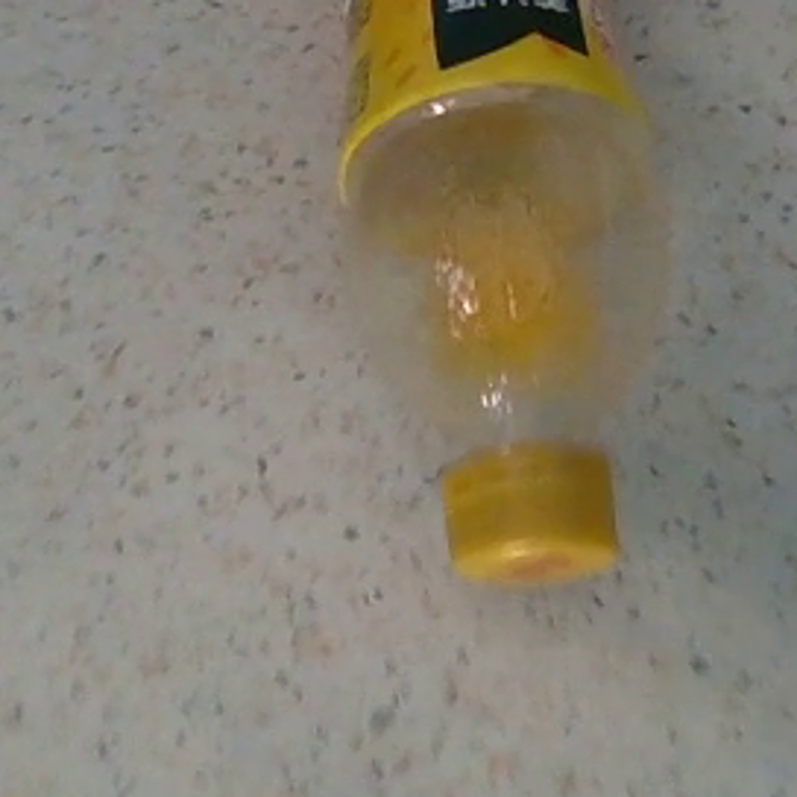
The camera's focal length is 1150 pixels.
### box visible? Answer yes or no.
no

